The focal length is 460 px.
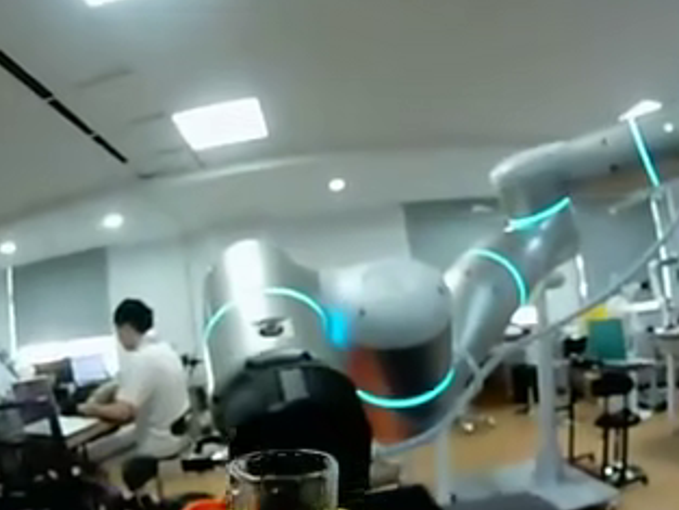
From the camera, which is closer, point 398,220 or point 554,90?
point 554,90

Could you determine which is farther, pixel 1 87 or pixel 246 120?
pixel 246 120

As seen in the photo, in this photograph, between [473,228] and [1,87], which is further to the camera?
[473,228]

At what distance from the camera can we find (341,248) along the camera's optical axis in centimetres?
548.6

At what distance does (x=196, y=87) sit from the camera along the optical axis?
2669 mm

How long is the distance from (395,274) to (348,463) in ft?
0.638

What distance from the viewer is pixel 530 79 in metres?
2.991

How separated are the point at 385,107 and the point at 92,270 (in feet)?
13.719

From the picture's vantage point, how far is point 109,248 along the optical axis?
5.369m

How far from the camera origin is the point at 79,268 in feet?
17.415

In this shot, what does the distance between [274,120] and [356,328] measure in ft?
10.441

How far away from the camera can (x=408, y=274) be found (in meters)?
0.376

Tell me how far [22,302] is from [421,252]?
17.436 ft

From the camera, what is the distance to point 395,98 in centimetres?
323.4

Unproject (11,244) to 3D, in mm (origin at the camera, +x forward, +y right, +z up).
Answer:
(4253, -3629, 291)

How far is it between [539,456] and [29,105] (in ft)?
11.724

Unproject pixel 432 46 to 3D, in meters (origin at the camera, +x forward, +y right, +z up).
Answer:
(2.600, 0.590, 1.294)

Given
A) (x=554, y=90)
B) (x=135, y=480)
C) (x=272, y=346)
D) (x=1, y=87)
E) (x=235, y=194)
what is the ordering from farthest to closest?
(x=235, y=194)
(x=554, y=90)
(x=1, y=87)
(x=135, y=480)
(x=272, y=346)

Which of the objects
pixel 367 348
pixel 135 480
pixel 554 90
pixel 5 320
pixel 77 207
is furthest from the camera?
pixel 5 320

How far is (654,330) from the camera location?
3.480m

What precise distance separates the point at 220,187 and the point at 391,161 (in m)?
1.600

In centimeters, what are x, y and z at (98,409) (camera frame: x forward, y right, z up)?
(204.4, -123.8, -76.3)

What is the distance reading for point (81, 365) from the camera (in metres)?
5.039
